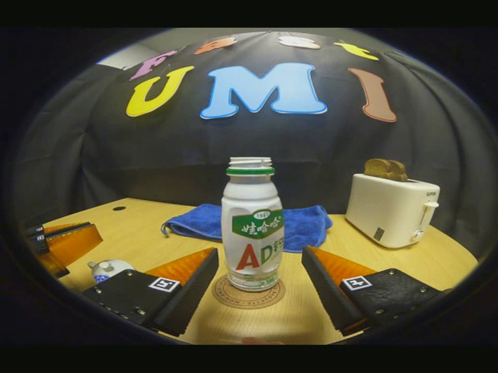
For this image, determine the depth of the round cork coaster at x=243, y=299. Give it in cm. No need to be exact. Return JSON.
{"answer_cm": 15}
the bottle at x=252, y=210, width
Give it in cm. No need to be exact. Return JSON.
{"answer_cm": 6}
Give the depth of the bottle at x=252, y=210 relative to the camera. Give it in cm. No need to be exact. Return JSON.
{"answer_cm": 12}
